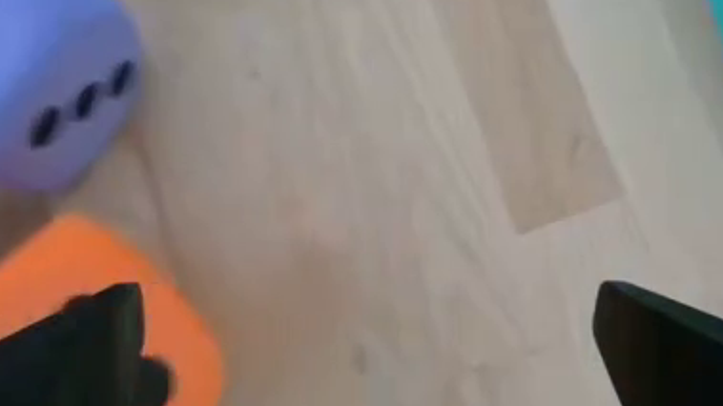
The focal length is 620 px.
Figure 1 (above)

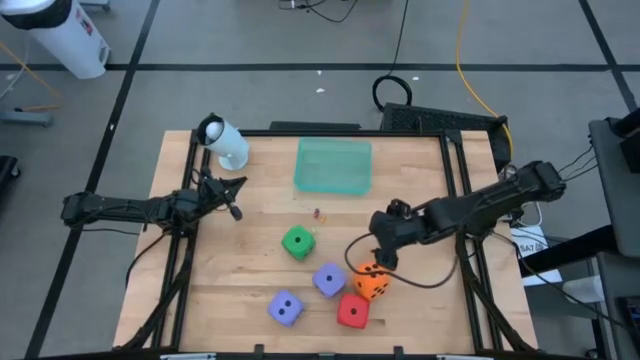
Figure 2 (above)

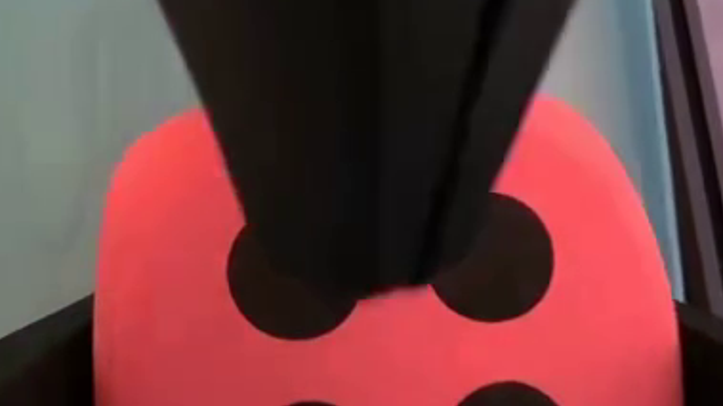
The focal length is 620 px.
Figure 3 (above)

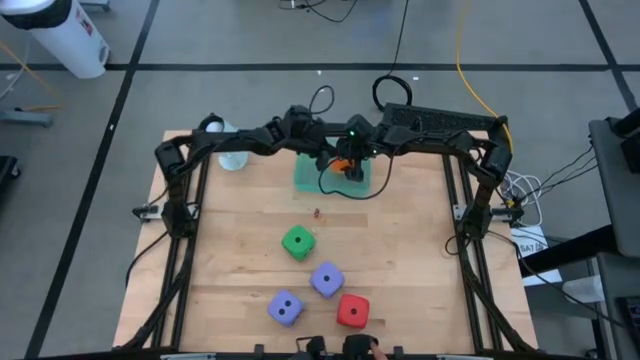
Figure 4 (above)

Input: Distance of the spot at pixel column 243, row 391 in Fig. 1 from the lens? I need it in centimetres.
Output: 25.4 cm.
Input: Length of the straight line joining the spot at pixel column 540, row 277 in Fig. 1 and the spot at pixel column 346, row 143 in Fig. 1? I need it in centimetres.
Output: 10.0 cm.
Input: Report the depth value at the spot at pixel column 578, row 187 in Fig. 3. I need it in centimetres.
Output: 9.5 cm.
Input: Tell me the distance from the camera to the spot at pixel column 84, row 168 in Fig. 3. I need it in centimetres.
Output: 17.4 cm.
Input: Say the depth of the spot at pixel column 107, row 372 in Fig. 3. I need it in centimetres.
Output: 8.1 cm.
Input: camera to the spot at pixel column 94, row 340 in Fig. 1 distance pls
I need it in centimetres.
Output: 8.4 cm.
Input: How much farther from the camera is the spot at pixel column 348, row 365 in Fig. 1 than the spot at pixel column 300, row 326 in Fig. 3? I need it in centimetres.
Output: 16.9 cm.
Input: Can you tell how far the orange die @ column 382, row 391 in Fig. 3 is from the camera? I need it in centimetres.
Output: 9.0 cm.
